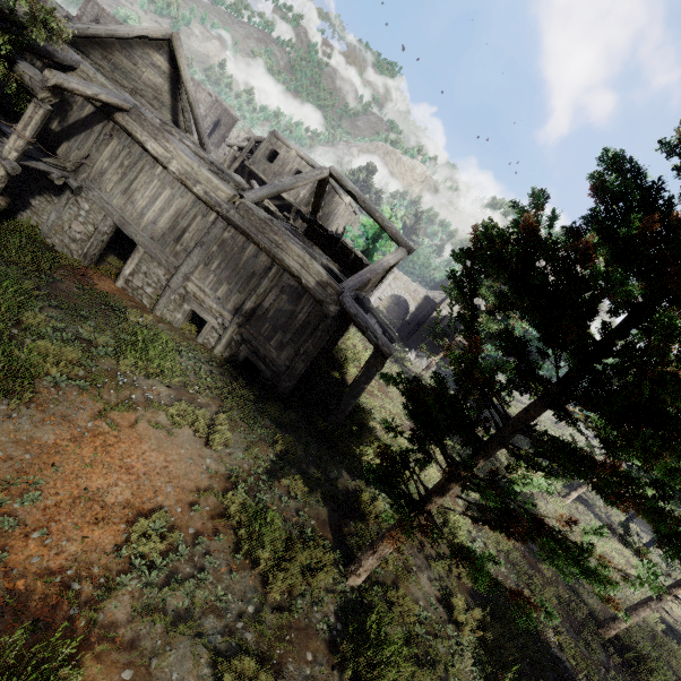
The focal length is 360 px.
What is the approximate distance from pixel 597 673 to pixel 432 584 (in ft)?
19.3

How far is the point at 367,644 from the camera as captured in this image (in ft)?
20.7

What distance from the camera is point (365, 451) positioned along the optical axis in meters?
11.6

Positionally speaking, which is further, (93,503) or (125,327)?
(125,327)

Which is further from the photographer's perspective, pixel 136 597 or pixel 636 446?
pixel 136 597

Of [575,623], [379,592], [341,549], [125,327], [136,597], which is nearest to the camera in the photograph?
[136,597]

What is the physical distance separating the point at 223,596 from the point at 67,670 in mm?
2152

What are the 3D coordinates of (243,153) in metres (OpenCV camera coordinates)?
(-7.70, -14.89, 29.01)

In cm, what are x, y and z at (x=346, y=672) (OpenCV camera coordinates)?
(10, 526, 565)

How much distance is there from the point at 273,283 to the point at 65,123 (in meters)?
8.81

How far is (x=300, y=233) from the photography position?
17.8 m

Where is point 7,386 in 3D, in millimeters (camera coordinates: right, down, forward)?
(-5682, 781, 6141)

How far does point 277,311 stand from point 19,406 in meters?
6.82

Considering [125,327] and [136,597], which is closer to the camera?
[136,597]

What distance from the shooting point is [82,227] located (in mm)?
12329

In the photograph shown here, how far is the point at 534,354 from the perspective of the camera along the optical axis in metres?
26.3

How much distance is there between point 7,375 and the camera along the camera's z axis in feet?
20.4

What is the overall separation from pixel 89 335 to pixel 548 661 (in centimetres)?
1359

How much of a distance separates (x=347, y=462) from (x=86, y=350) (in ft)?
24.2

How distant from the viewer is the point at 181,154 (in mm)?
11679

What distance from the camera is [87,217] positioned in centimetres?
1229

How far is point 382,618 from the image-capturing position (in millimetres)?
6715

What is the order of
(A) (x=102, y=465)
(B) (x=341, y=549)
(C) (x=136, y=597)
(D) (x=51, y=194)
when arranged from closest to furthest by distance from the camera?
(C) (x=136, y=597) < (A) (x=102, y=465) < (B) (x=341, y=549) < (D) (x=51, y=194)
